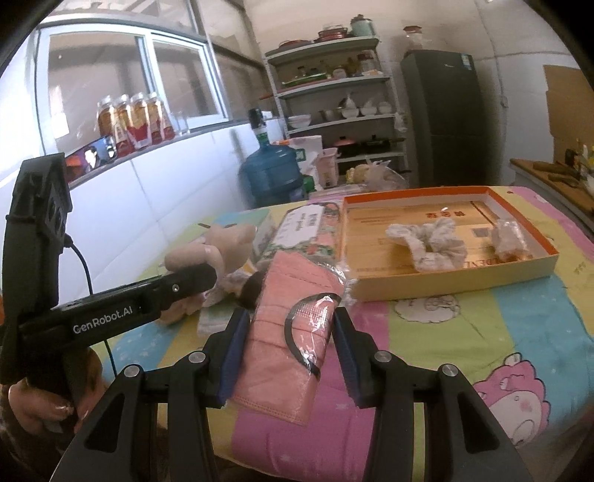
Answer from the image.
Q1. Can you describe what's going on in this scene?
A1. A hand-held gripper labelled GenRobot is holding a pink item in clear plastic over a table with a colourful cartoon-patterned cover. On the table are an orange-edged box with crumpled white tissues and a soft pinkish toy. Behind it are a large blue water bottle, a window with bottles on its sill, metal shelves of kitchenware and a dark fridge.

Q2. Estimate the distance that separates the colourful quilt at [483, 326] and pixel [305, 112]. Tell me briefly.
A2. Best guess: 2.220 meters.

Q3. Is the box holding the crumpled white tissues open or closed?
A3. Open, with no lid on

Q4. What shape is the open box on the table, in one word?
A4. Rectangular

